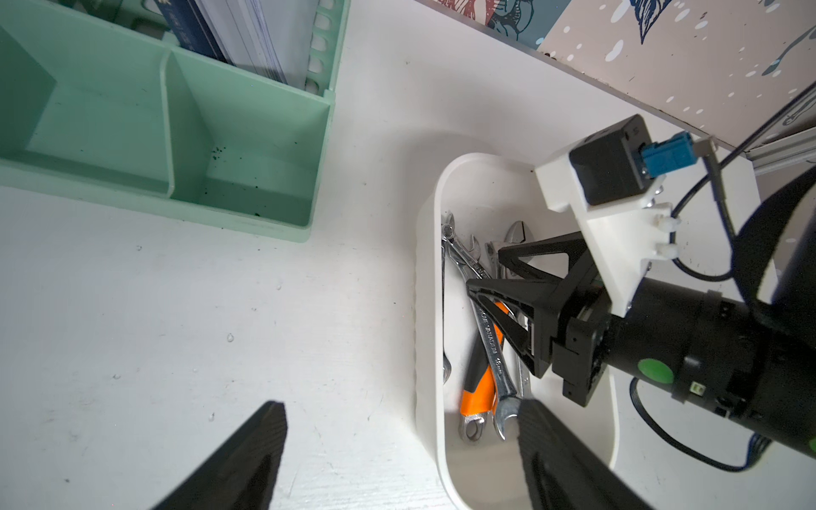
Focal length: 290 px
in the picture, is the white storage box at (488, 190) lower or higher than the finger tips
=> Higher.
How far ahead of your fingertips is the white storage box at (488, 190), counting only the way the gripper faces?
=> 21.6cm.
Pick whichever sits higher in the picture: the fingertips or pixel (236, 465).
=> The fingertips.
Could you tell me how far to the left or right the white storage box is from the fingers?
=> 8.5cm to the right.
